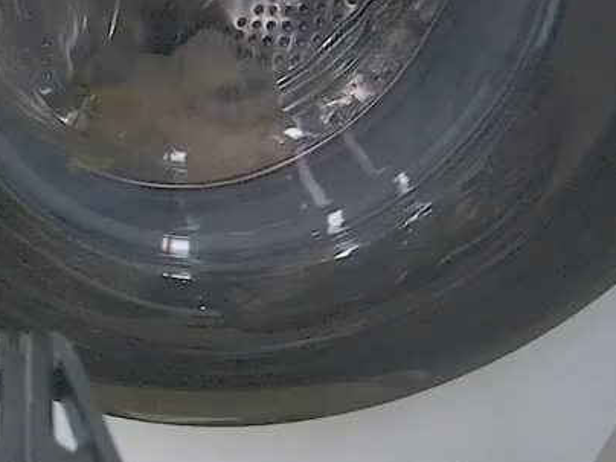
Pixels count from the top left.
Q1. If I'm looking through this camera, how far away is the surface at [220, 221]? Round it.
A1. Approximately 19 in.

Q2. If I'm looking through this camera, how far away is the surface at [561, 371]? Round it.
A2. Approximately 23 in.

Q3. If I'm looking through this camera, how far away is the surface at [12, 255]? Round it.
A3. Approximately 16 in.

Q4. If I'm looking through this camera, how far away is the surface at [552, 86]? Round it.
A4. Approximately 17 in.

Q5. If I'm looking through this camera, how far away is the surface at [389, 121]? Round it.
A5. Approximately 19 in.

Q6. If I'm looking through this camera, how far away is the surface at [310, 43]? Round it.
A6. Approximately 18 in.

